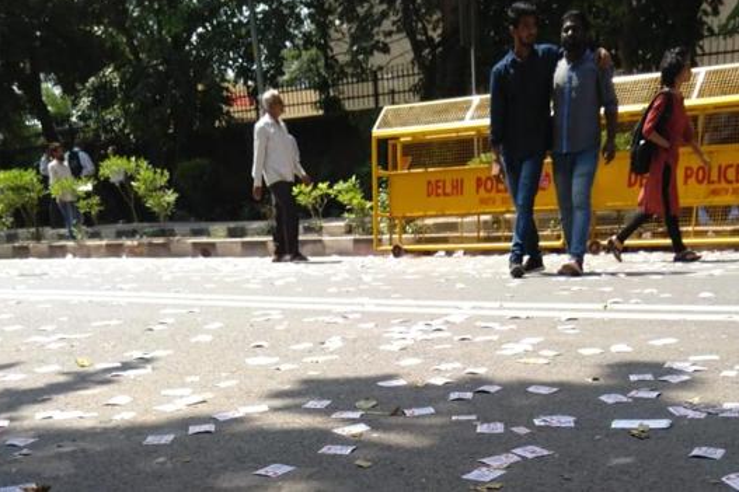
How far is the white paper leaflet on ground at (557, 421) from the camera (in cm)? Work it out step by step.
Endpoints: (533, 421), (575, 421)
Physical size ≈ 15.3 cm
Size in the image = 575 − 533 = 42 px
Focal length ≈ 760 px
Distance = focal length × physical size / size in the image = 760 × 15.3 / 42 = 276.9 cm
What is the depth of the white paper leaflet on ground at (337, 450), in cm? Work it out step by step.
Endpoints: (319, 450), (353, 451)
Physical size ≈ 11.6 cm
Size in the image = √((353 − 319)² + (451 − 450)²) = 34 px
Distance = focal length × physical size / size in the image = 760 × 11.6 / 34 = 259.3 cm
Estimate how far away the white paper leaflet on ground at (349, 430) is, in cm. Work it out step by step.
Endpoints: (334, 432), (368, 425)
Physical size ≈ 12.8 cm
Size in the image = √((368 − 334)² + (432 − 425)²) = 35 px
Distance = focal length × physical size / size in the image = 760 × 12.8 / 35 = 277.9 cm
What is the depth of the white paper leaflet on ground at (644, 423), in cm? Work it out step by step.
Endpoints: (610, 424), (671, 423)
Physical size ≈ 21.2 cm
Size in the image = √((671 − 610)² + (424 − 423)²) = 61 px
Distance = focal length × physical size / size in the image = 760 × 21.2 / 61 = 264.1 cm
